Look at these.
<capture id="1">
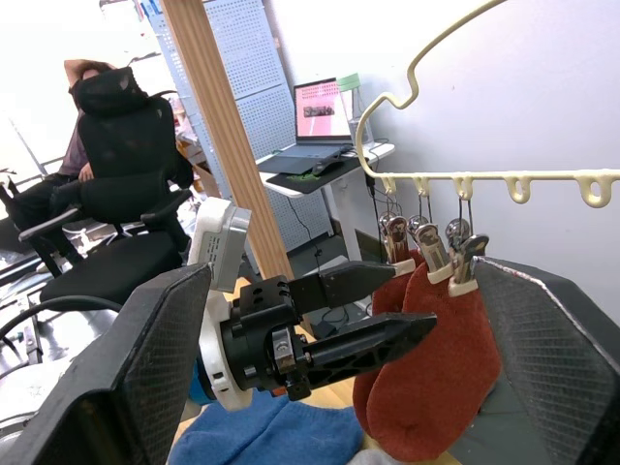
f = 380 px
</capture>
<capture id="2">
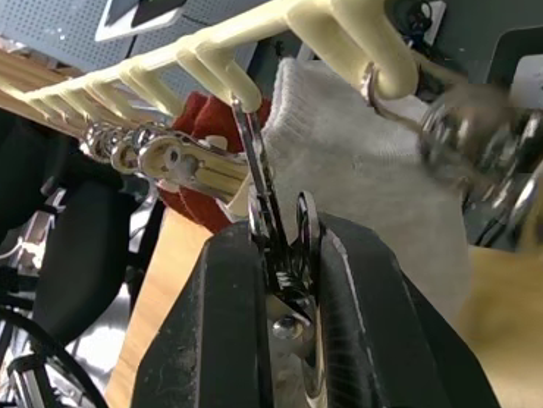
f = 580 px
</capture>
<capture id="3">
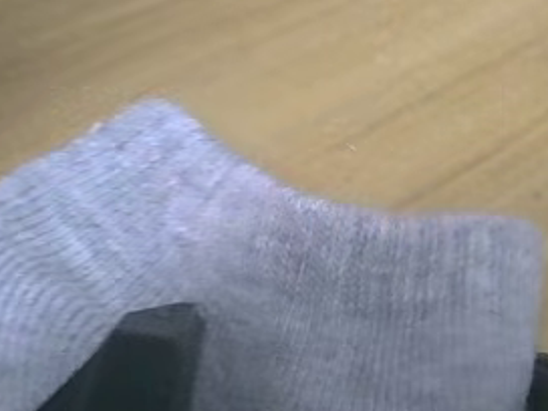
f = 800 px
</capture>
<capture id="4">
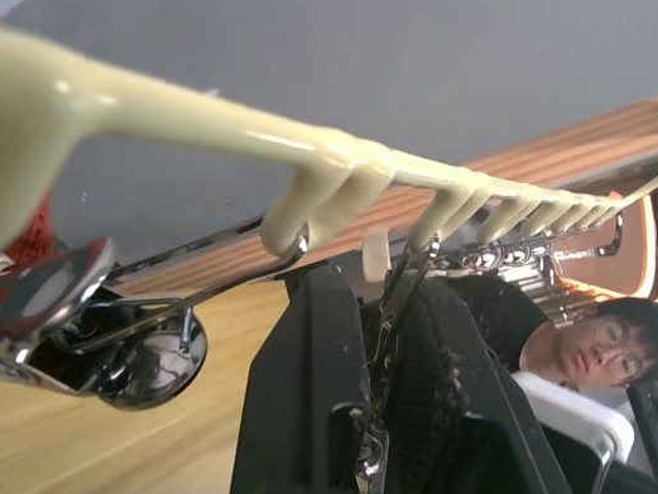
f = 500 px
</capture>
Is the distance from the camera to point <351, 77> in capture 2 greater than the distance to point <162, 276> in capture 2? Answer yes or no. No.
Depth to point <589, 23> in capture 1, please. Approx. 70.9 cm.
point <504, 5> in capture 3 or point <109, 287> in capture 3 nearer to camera Point <109, 287> in capture 3.
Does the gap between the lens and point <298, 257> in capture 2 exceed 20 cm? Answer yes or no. No.
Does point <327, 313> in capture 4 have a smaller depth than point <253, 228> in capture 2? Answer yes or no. Yes.
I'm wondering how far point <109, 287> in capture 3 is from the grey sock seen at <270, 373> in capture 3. Approx. 2.6 cm.
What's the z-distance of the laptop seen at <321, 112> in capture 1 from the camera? Approx. 140.8 cm.
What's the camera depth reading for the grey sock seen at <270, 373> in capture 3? Approx. 10.1 cm.
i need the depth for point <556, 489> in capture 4 Approx. 5.9 cm.
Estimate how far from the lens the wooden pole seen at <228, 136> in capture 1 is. Approx. 50.0 cm.
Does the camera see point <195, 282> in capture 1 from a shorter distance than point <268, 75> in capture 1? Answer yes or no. Yes.
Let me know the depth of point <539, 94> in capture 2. Approx. 103.0 cm.
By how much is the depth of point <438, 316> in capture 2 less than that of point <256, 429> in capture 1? 32.5 cm.
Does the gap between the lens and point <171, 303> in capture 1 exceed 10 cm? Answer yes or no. No.
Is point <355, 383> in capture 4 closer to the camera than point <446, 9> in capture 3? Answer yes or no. Yes.
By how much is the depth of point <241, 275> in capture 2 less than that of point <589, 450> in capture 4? 6.5 cm.
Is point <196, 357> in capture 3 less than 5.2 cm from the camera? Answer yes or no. No.
